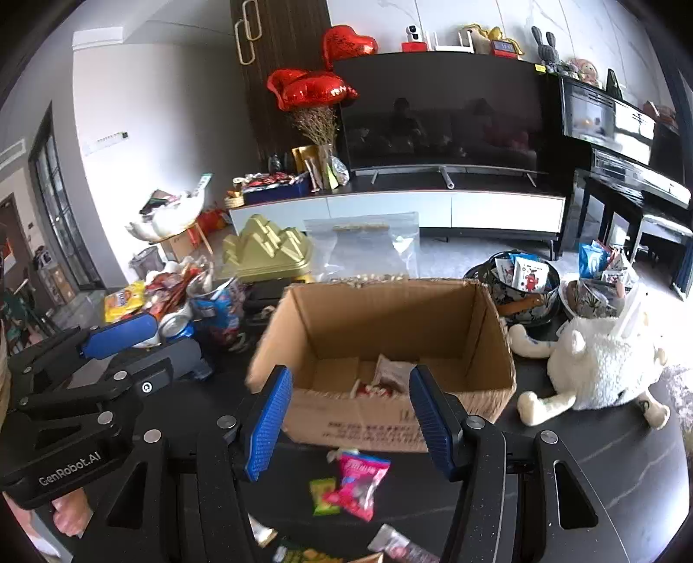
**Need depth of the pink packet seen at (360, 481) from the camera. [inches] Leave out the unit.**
9.5

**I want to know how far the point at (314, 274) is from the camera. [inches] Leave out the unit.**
20.2

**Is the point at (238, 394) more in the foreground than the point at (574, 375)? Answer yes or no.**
No

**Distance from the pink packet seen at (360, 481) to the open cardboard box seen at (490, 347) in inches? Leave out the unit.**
7.9

